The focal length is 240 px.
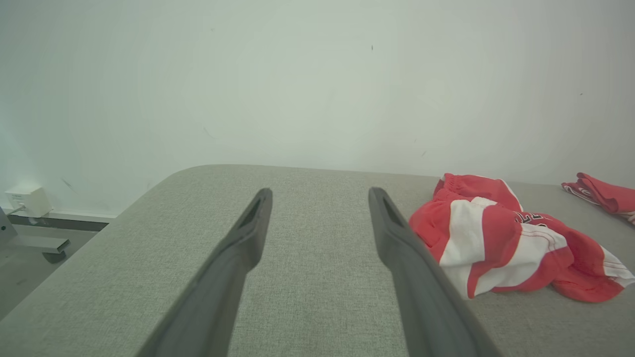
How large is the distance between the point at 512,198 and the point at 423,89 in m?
0.367

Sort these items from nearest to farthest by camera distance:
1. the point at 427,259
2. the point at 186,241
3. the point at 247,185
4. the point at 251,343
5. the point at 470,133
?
the point at 427,259, the point at 251,343, the point at 186,241, the point at 247,185, the point at 470,133

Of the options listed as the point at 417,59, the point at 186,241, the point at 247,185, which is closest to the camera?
the point at 186,241

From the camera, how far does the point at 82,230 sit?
28.84 inches

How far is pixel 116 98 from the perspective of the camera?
1.920 feet

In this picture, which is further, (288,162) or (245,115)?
(288,162)

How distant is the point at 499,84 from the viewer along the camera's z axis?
578 mm

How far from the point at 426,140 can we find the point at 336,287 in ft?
1.736

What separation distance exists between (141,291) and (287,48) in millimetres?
537

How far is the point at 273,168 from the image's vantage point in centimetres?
49.0

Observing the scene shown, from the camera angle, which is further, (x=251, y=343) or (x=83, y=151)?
(x=83, y=151)

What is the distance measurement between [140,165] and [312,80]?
1.736 feet

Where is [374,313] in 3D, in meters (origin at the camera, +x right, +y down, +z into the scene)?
(0.054, 0.119, 0.225)

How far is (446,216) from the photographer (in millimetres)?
249

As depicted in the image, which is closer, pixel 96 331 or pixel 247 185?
pixel 96 331

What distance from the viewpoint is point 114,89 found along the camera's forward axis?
0.576 m

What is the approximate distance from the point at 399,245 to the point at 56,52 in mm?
872

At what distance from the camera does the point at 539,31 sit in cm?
52.8

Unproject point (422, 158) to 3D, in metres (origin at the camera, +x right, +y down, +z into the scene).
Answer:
(0.290, -0.081, 0.661)

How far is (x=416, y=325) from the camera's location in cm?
6.3

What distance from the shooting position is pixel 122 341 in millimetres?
194

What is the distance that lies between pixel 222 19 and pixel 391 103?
434mm

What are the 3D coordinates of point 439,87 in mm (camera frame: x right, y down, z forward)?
(298, -247, 581)
